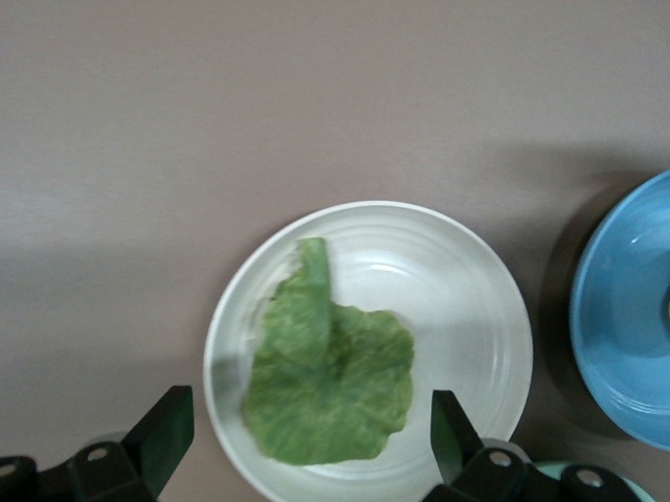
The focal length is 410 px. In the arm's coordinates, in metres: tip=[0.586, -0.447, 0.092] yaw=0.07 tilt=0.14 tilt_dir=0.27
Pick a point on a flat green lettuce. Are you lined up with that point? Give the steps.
Flat green lettuce: at (329, 388)
Where the gripper would land: (304, 356)
Gap right in the picture ≈ 0.014 m
Gap up in the picture ≈ -0.024 m
Picture right, in the arm's axes = (cos(yaw), sin(yaw)) = (cos(0.07), sin(0.07)) = (0.998, 0.070)
Picture up, in the arm's axes = (-sin(yaw), cos(yaw)) = (-0.070, 0.998)
Move = gap right · picture right + gap up · picture up = 0.014 · (0.998, 0.070) + (-0.024) · (-0.070, 0.998) = (0.016, -0.023) m
New position = tip + move = (0.586, -0.447) + (0.016, -0.023) = (0.602, -0.470) m
Length of the move = √(0.016² + (-0.023)²) = 0.028 m
Lined up (within 0.02 m)? 0.028 ≥ 0.02, so no
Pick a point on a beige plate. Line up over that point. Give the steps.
Beige plate: at (461, 303)
Where the gripper would land: (304, 356)
Gap right in the picture ≈ 0.102 m
Gap up in the picture ≈ 0.023 m
Picture right, in the arm's axes = (cos(yaw), sin(yaw)) = (cos(0.07), sin(0.07)) = (0.998, 0.070)
Picture up, in the arm's axes = (-sin(yaw), cos(yaw)) = (-0.070, 0.998)
Move = gap right · picture right + gap up · picture up = 0.102 · (0.998, 0.070) + 0.023 · (-0.070, 0.998) = (0.100, 0.030) m
New position = tip + move = (0.586, -0.447) + (0.100, 0.030) = (0.686, -0.417) m
Length of the move = √(0.100² + 0.030²) = 0.104 m
Lined up before the move (within 0.02 m)? 0.104 ≥ 0.02, so no
